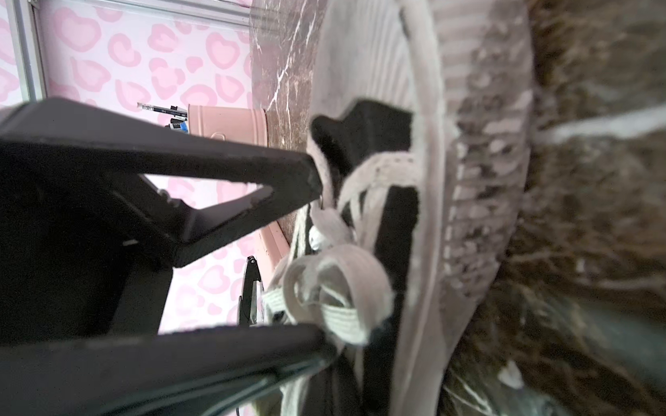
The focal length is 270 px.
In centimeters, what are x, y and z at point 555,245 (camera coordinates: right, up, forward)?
(5.6, -0.9, 6.8)

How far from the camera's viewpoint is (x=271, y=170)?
7.8cm

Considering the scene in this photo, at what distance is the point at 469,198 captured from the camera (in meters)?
0.065

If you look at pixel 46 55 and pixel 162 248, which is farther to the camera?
pixel 46 55

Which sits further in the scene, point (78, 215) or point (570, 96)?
point (78, 215)

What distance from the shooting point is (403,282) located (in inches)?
2.65

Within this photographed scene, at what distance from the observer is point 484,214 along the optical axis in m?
0.068

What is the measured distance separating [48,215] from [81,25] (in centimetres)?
70.1

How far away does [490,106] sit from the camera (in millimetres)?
63

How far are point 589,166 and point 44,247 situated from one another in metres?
0.139

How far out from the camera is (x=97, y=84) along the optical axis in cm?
55.6

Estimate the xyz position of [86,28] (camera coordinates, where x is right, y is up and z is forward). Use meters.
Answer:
(-0.485, 0.330, 0.539)

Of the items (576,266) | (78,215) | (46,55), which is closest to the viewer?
(576,266)

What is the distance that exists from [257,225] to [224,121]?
0.377 m

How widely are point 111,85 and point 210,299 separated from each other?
1.635 ft

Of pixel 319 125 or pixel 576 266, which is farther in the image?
pixel 319 125

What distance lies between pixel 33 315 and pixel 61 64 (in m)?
0.706

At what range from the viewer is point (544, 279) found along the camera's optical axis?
0.071 meters

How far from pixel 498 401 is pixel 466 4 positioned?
4.09 inches

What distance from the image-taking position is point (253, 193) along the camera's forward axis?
3.63 inches

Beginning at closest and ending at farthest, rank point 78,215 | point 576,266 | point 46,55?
point 576,266 → point 78,215 → point 46,55

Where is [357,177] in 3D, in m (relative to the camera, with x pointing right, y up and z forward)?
(0.007, 0.008, 0.075)

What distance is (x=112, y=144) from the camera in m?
0.069
